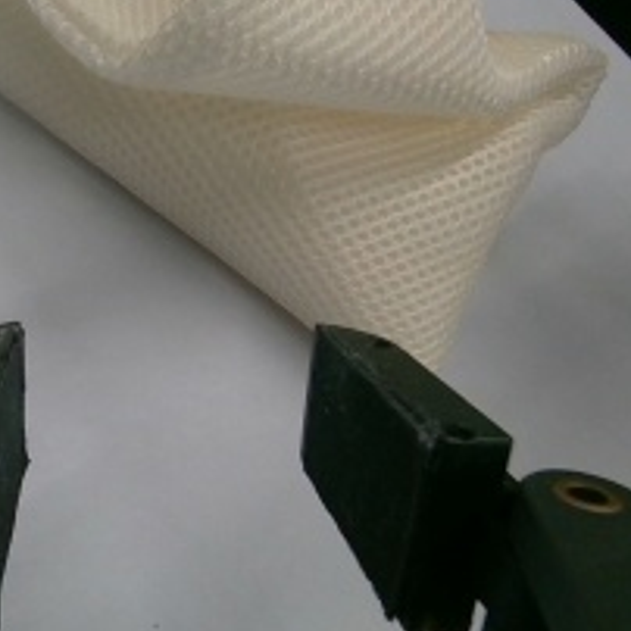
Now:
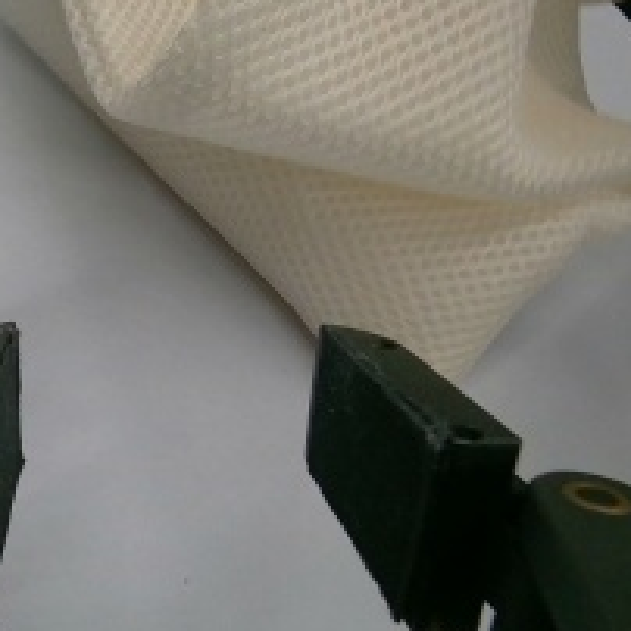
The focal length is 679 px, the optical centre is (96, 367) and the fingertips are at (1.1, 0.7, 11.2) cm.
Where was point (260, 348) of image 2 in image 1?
[241, 340]
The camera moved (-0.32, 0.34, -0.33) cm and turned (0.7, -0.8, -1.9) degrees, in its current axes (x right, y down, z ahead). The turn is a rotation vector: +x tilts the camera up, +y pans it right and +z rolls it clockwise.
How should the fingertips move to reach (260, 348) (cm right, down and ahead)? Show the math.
Match in image 1: (241, 340)
Lens distortion: small, but there's too little parallax to triangulate reliably
Depth ≈ 21.1 cm
Right of the camera = (x - centre x) × depth / focal length = (260 - 96) × 21.1 / 679 = 5.1 cm
Down from the camera = (y - centre y) × depth / focal length = (348 - 367) × 21.1 / 679 = -0.6 cm
Offset = (right, down, depth) - fingertips = (5.1, -0.6, 21.1) - (1.1, 0.7, 11.2) = (4.0, -1.3, 9.9) cm
Between the fingers? no
